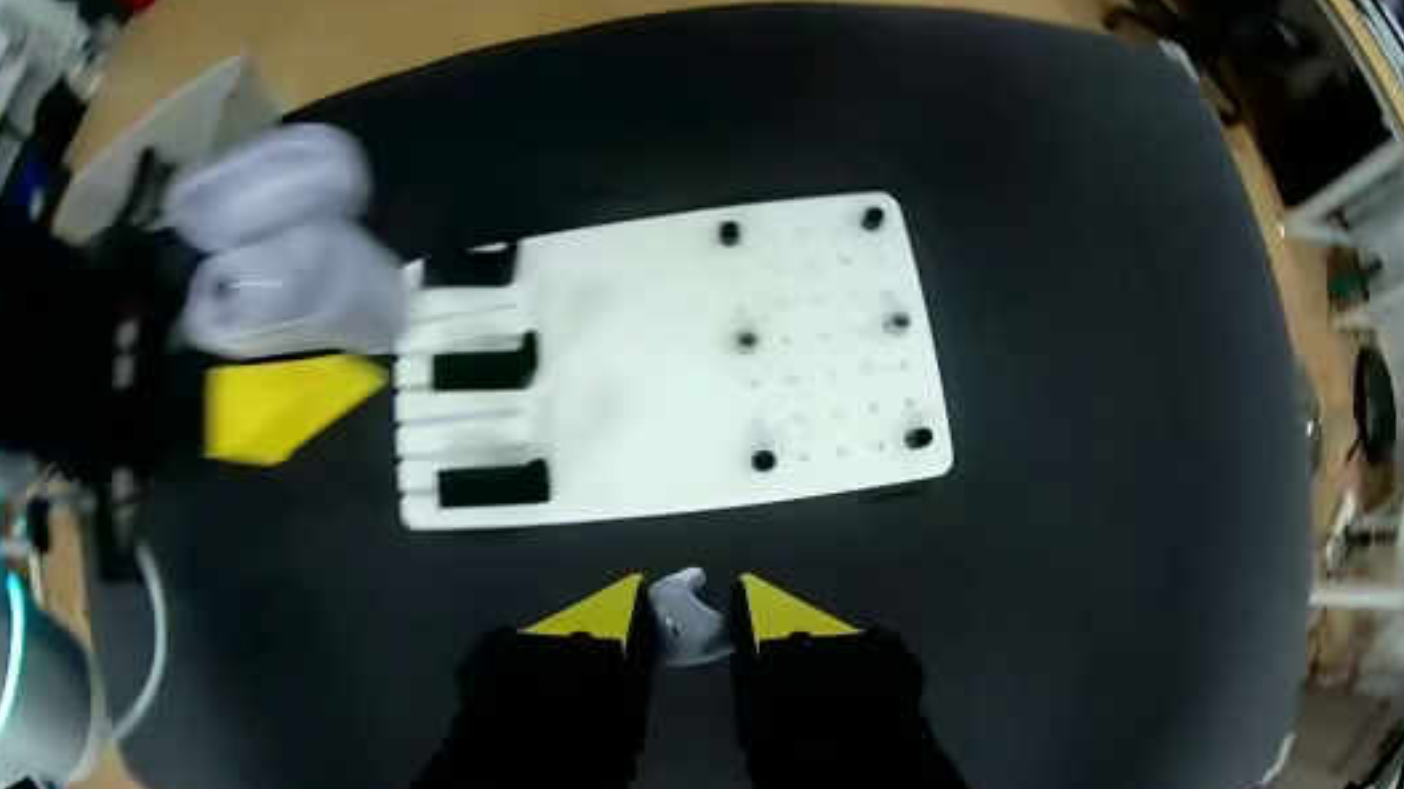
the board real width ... 15.8 cm
